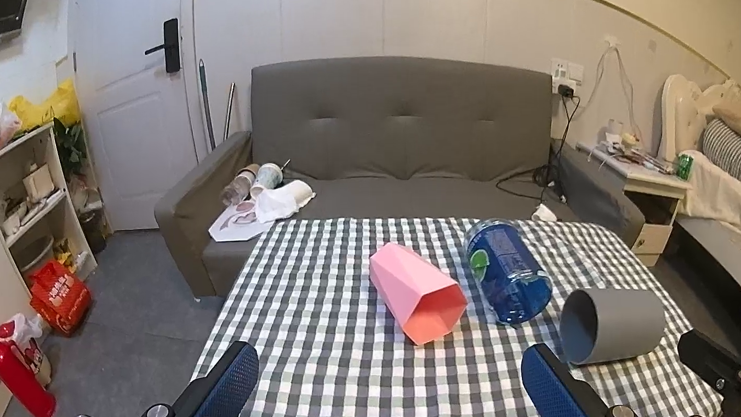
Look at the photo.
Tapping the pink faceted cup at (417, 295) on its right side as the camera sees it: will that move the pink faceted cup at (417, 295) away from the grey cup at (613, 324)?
Yes

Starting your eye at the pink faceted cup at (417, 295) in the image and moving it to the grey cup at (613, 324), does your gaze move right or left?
Right

